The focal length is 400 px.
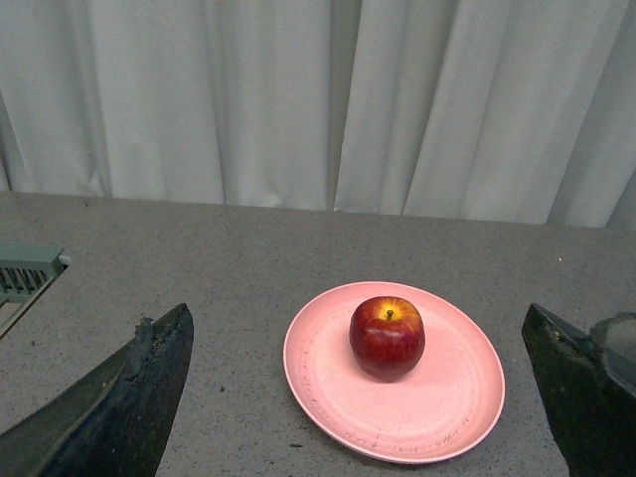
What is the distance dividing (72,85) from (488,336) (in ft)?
2.365

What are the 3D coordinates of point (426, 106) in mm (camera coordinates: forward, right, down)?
(624, 173, -218)

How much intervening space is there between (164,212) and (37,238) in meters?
0.192

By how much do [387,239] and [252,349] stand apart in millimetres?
307

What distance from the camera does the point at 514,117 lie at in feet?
2.037

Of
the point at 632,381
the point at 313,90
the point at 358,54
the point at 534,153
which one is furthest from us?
the point at 534,153

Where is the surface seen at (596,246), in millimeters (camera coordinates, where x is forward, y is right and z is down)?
(676, 481, 4)

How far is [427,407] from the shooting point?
39.0cm

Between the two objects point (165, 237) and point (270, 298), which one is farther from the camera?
point (165, 237)

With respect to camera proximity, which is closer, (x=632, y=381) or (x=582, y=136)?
(x=632, y=381)

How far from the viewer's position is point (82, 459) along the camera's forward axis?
0.198ft

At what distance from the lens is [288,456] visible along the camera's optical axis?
0.347 m

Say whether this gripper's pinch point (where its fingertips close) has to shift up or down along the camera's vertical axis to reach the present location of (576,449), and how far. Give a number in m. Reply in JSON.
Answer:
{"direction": "down", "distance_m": 0.024}

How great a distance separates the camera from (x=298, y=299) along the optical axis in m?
0.520

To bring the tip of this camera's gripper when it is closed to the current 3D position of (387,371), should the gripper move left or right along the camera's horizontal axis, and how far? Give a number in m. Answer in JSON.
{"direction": "right", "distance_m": 0.058}

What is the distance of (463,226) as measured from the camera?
708mm

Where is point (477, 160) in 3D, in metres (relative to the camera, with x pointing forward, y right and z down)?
(0.671, 0.272, -0.143)

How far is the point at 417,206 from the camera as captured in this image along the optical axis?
70.8 cm

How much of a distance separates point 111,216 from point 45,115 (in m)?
0.191

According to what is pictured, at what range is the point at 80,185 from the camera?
2.346 feet

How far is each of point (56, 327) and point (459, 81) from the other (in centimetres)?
63.0

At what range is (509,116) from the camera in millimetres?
622

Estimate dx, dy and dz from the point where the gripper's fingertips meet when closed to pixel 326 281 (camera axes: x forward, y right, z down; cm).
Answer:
(45.1, 0.2, 3.3)

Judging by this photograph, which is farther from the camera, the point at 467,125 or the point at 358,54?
the point at 467,125

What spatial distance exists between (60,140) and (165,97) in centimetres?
21.1

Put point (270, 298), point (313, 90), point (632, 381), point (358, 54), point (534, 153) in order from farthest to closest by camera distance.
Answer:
point (534, 153), point (313, 90), point (358, 54), point (270, 298), point (632, 381)

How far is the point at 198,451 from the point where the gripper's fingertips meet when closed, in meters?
0.317
